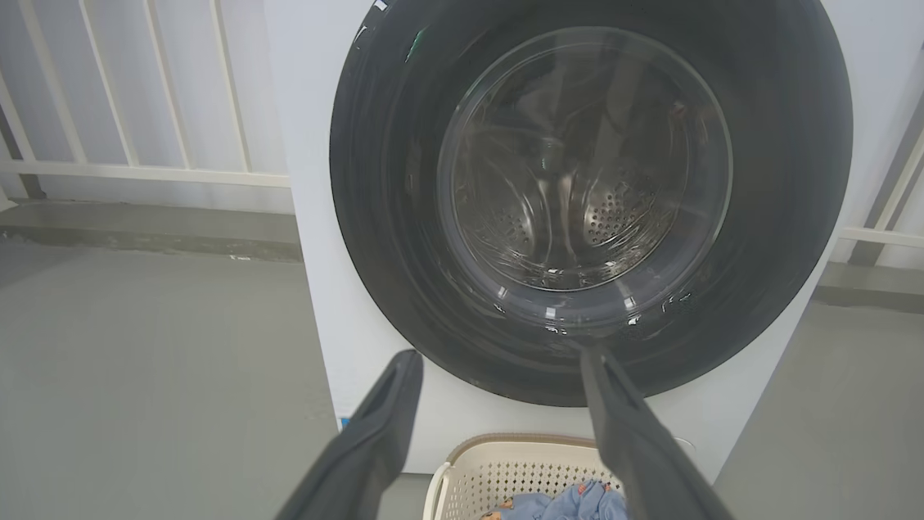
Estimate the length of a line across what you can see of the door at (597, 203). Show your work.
Physical size ≈ 46.6 cm
Edge pixels: (335, 203), (840, 203)
Size in pixels = 840 - 335 = 505 px
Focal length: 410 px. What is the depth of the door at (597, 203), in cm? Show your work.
Distance from the camera = focal length · physical size / size in pixels = 410 · 46.6 / 505 = 37.8 cm
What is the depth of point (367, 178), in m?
0.374
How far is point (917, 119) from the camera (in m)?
1.041
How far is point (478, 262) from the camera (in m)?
0.464
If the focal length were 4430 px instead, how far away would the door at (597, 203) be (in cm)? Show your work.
Distance from the camera = focal length · physical size / size in pixels = 4430 · 46.6 / 505 = 408.8 cm
